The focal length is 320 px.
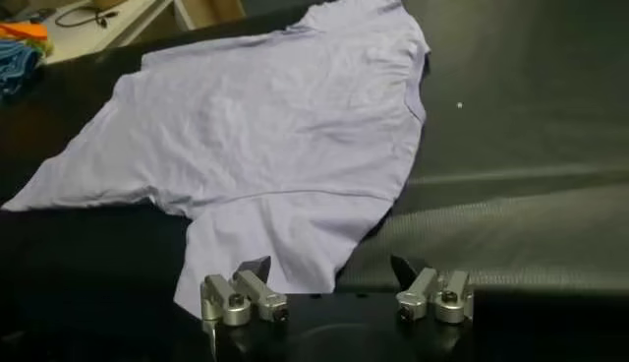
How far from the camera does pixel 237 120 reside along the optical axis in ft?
1.345

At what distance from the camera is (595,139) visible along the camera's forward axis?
27.6 cm

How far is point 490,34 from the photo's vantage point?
1.367 feet

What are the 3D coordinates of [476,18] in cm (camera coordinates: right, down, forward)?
(22.5, -23.8, 45.2)

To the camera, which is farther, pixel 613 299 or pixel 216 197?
pixel 216 197

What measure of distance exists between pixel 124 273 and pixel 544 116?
0.432 meters

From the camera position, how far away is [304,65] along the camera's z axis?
46.2 centimetres

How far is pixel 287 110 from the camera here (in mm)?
399

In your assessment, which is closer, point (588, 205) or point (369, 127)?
point (588, 205)

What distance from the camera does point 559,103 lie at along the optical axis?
31.1 cm

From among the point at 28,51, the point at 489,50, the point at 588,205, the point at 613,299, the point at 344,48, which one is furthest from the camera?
the point at 28,51

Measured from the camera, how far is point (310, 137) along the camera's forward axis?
36.0cm

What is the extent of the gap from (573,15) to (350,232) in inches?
16.01

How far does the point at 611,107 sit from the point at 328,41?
0.357 metres

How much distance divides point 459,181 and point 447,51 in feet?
0.726

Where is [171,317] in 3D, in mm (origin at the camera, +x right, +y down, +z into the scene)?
(-122, 109, 269)

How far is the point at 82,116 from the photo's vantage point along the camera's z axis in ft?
1.833

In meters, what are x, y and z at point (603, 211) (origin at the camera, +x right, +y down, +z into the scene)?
(0.210, 0.018, 0.235)

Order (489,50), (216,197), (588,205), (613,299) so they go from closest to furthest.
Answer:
1. (613,299)
2. (588,205)
3. (216,197)
4. (489,50)

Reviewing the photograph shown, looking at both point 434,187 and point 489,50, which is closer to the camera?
point 434,187

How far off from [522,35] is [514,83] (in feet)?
0.331

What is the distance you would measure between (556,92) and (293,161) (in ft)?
0.903

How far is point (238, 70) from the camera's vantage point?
0.501 m
